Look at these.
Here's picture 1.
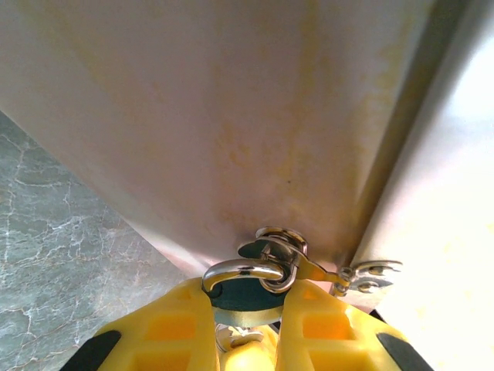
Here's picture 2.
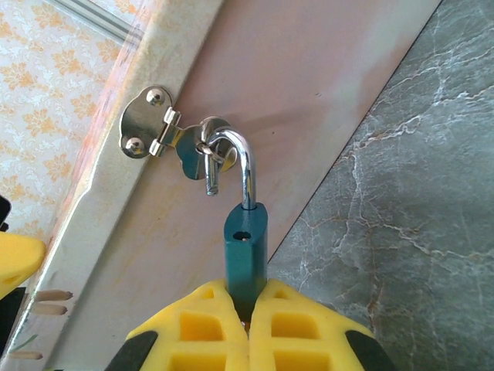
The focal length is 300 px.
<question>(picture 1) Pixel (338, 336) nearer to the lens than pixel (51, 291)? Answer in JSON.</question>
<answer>{"estimate": true}</answer>
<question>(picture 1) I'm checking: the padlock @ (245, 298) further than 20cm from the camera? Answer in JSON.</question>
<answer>{"estimate": false}</answer>
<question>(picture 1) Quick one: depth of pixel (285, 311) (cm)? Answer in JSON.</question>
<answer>{"estimate_cm": 7.2}</answer>
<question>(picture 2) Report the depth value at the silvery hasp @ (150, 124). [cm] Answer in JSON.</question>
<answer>{"estimate_cm": 9.3}</answer>
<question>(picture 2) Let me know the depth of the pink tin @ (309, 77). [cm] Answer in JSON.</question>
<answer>{"estimate_cm": 11.1}</answer>
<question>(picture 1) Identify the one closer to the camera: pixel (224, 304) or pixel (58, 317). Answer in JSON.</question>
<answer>{"estimate": "pixel (224, 304)"}</answer>
